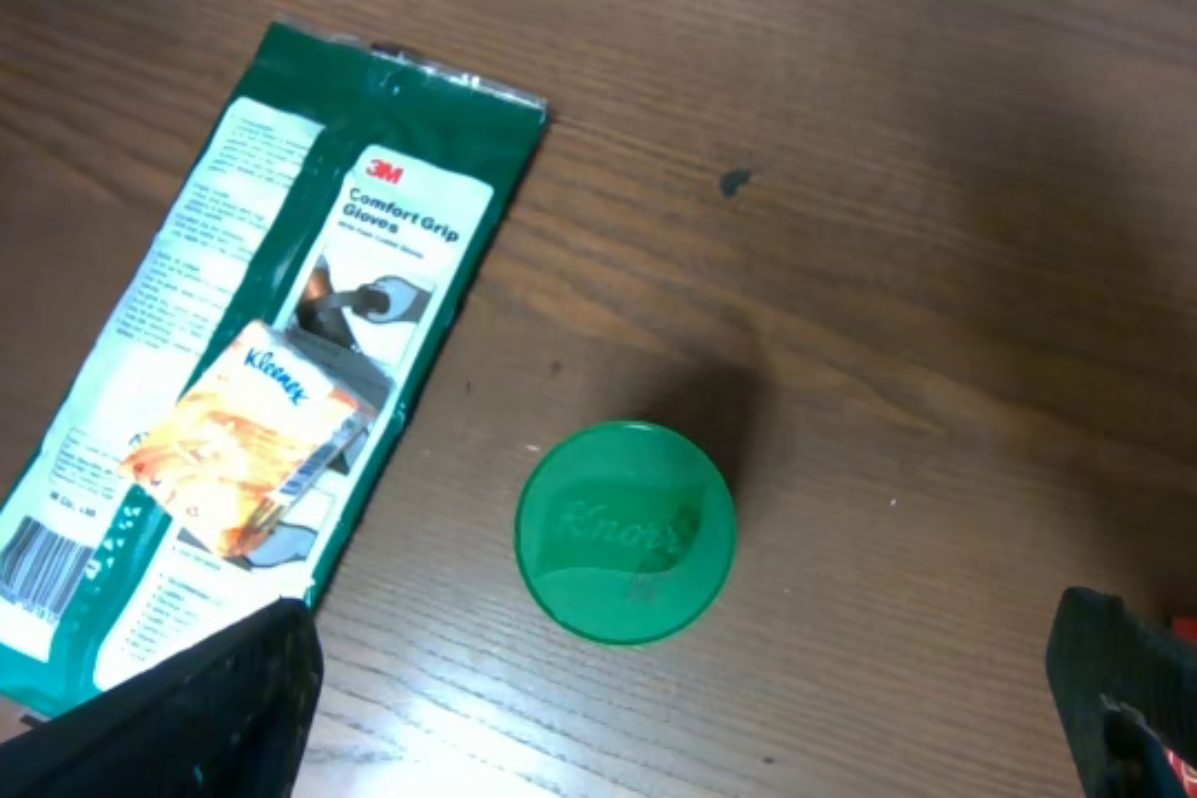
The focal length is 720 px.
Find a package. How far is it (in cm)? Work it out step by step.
Location: (355, 174)
Endpoints: (113, 310), (383, 464)
Size in the image = sqrt((383 - 113)^2 + (464 - 310)^2) = 311 px
Physical size: about 13.2 cm
Depth = focal length * physical size / size in the image = 720 * 13.2 / 311 = 30.6 cm
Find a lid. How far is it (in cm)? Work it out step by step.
Location: (626, 517)
Endpoints: (625, 422), (625, 643)
Size in the image = 643 - 422 = 221 px
Physical size: about 6.3 cm
Depth = focal length * physical size / size in the image = 720 * 6.3 / 221 = 20.5 cm
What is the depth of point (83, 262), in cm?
31.5
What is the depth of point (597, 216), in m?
0.313
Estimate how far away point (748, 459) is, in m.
0.294
